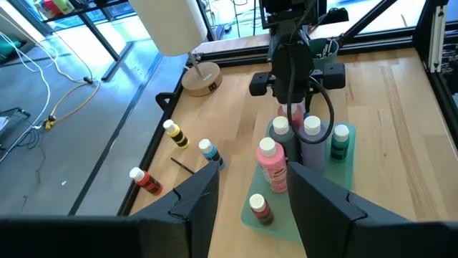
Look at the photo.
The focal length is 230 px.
Suppose a camera move to centre the purple bottle at <312, 130> is too large. Which side of centre will the purple bottle at <312, 130> end up on, right or left?

Left

As the wrist camera sees it, which direction, right or left, takes the gripper away from contact with the purple bottle at <312, 130>?

Left

